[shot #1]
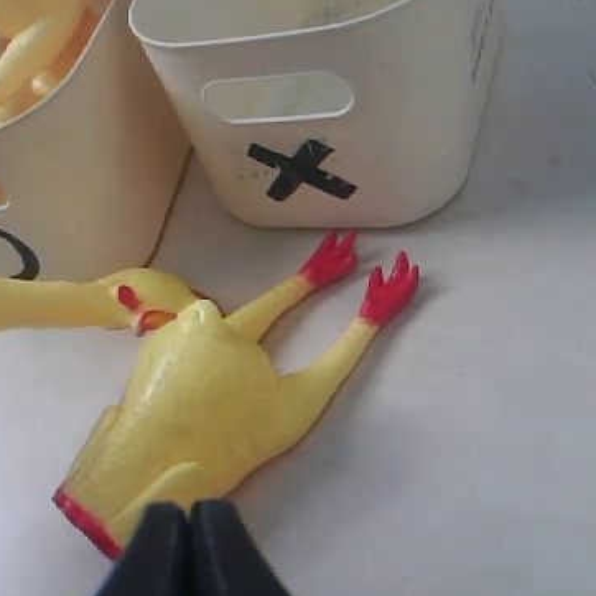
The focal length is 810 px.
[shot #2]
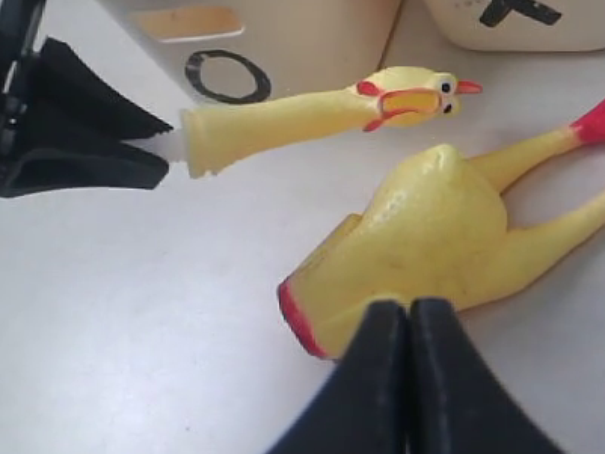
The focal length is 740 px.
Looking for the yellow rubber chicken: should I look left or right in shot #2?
right
